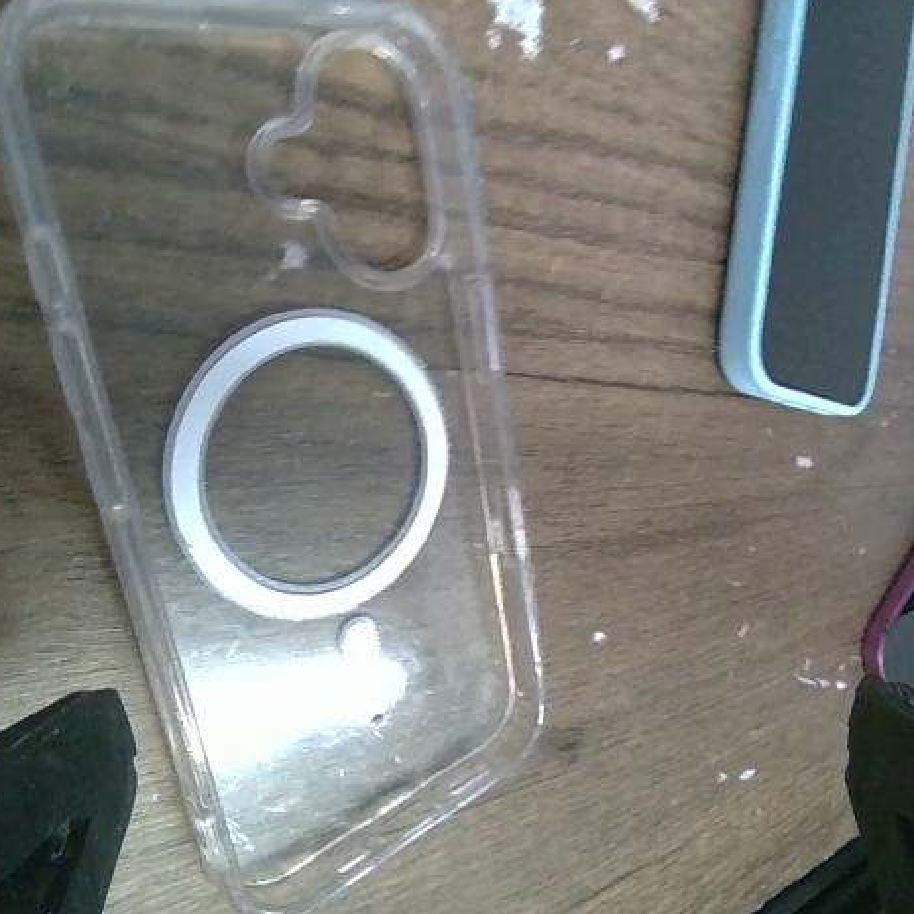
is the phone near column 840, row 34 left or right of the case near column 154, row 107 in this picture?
right
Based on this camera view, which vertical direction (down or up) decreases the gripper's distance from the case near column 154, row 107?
up
